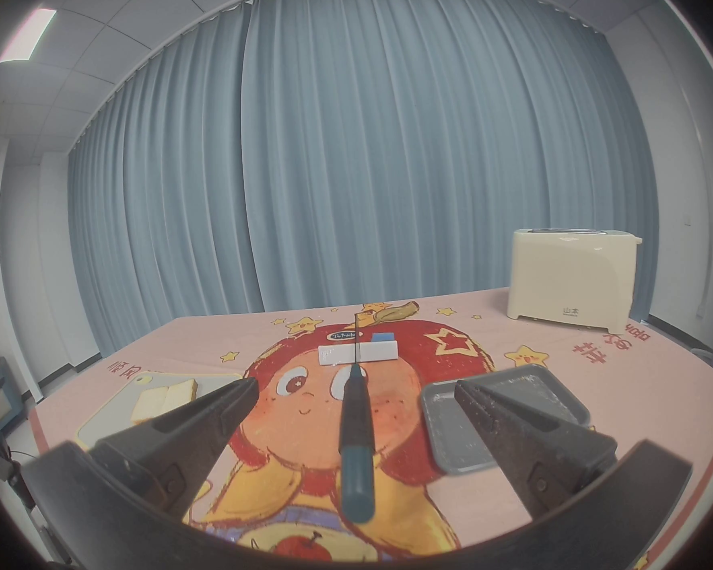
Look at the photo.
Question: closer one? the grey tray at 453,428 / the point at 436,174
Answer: The grey tray at 453,428.

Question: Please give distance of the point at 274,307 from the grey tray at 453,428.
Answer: Approx. 105.7 centimetres.

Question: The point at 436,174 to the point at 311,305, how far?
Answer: Approx. 89.7 centimetres.

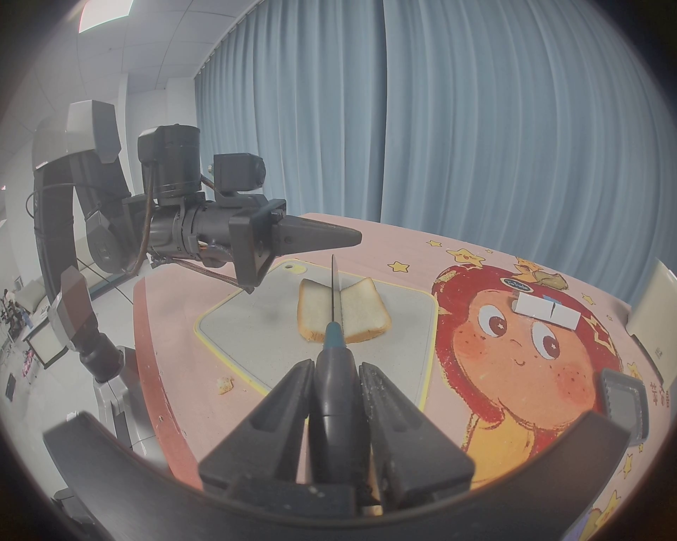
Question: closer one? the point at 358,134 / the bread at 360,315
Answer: The bread at 360,315.

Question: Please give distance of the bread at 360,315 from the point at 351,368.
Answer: Approx. 10.8 centimetres.

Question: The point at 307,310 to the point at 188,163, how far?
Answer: Approx. 18.7 centimetres.

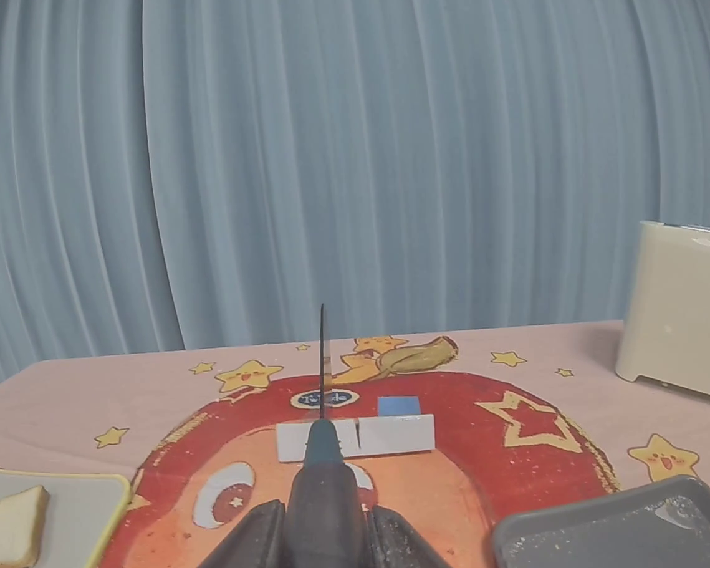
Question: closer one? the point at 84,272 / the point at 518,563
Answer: The point at 518,563.

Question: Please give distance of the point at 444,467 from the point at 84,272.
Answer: Approx. 130.1 centimetres.

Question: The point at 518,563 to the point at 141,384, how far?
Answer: Approx. 43.3 centimetres.

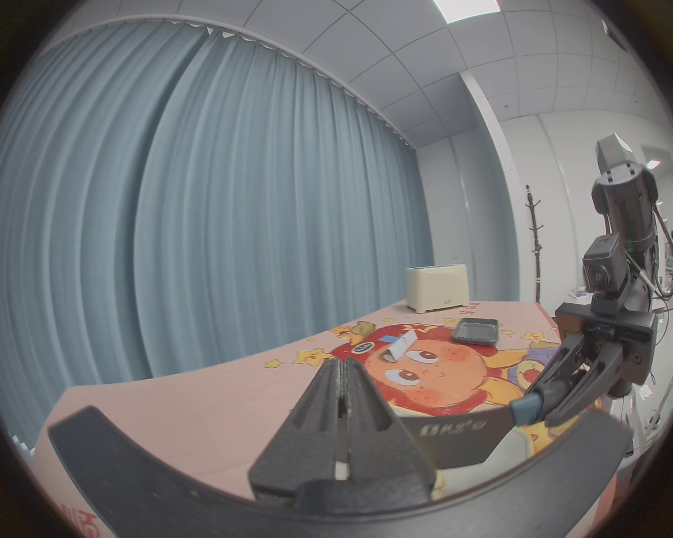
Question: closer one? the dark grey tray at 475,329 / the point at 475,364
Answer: The point at 475,364.

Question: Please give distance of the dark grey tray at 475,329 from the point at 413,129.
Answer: Approx. 297.8 centimetres.

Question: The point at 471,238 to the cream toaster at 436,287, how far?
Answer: Approx. 234.9 centimetres.

